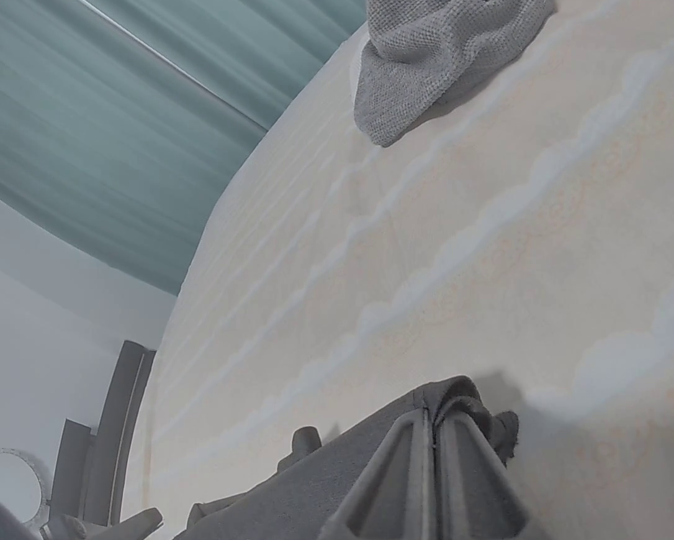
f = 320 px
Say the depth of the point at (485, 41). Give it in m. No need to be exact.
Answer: Approximately 0.14 meters.
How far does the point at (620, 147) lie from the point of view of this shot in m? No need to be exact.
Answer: Approximately 0.08 meters.
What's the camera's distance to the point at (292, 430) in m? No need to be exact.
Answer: Approximately 0.18 meters.
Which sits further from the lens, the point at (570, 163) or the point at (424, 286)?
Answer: The point at (424, 286).
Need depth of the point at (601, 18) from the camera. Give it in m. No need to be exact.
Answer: Approximately 0.11 meters.
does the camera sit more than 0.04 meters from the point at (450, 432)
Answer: Yes.
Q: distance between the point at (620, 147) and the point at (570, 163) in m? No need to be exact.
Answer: Approximately 0.02 meters.
